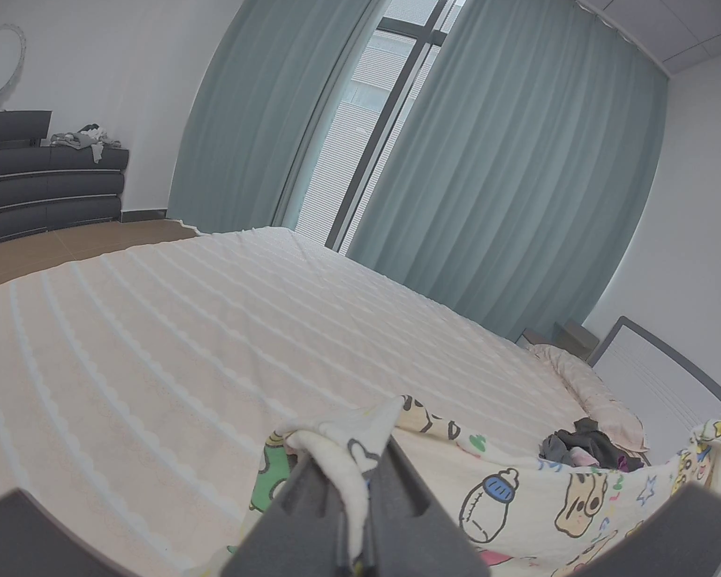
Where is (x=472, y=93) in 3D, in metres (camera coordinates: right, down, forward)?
(0.657, -1.139, 1.118)

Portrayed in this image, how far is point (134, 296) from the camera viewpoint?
0.36m

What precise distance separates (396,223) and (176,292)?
4.011 feet

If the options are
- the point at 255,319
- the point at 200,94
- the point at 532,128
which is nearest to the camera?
the point at 255,319

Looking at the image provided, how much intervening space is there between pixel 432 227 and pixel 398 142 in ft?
1.78

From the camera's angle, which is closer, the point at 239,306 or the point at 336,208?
the point at 239,306

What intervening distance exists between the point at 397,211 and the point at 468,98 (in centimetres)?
81.6

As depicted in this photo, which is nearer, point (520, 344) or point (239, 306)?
point (239, 306)

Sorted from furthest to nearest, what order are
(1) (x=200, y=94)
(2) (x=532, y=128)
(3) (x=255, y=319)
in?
(1) (x=200, y=94) > (2) (x=532, y=128) > (3) (x=255, y=319)

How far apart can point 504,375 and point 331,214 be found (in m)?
1.35

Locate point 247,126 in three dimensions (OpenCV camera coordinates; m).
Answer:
(-0.785, -1.151, 1.436)

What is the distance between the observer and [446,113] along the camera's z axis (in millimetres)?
1194

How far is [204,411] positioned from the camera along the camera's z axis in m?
0.26

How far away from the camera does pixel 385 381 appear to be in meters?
0.48

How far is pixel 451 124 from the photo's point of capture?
1.20 metres

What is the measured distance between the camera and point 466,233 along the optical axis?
1.35m

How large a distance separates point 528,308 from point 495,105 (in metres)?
1.27

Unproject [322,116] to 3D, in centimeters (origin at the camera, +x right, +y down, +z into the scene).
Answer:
(-22.7, -107.2, 132.4)

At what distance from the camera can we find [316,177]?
152.1 cm

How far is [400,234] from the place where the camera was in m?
1.44

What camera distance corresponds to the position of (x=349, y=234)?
1579mm

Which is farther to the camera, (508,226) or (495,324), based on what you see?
(495,324)

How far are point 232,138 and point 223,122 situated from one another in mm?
178
